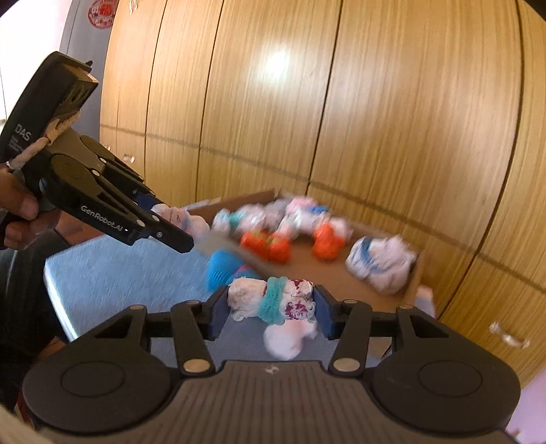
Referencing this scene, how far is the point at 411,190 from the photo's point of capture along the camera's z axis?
1.130ft

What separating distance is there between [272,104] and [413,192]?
29.8cm

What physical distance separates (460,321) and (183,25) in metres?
0.949

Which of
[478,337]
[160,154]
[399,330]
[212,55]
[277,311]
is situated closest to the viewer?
[399,330]

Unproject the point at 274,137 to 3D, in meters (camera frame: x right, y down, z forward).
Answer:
(-0.001, -0.172, 0.460)

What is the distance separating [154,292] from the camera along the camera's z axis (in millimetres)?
243

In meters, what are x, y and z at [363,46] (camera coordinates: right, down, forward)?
(0.143, -0.294, 0.314)

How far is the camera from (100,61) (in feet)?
2.904

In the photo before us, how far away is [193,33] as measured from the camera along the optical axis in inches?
19.43

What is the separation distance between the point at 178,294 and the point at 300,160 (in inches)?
12.21

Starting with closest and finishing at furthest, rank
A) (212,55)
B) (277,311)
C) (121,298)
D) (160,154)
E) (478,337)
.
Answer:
1. (277,311)
2. (121,298)
3. (478,337)
4. (212,55)
5. (160,154)

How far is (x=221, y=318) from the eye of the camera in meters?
0.100

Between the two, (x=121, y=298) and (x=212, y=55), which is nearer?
(x=121, y=298)

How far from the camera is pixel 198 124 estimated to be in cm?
56.4

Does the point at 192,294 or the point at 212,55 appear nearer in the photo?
the point at 192,294

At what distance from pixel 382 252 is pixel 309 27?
406 mm

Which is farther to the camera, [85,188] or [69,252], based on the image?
[69,252]

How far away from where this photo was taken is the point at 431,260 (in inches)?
13.62

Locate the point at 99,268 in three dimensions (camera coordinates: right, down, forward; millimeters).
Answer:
(-210, 49, 246)

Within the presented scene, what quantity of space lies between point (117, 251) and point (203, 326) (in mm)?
271

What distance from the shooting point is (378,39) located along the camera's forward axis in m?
0.295

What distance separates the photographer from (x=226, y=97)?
49.6 centimetres
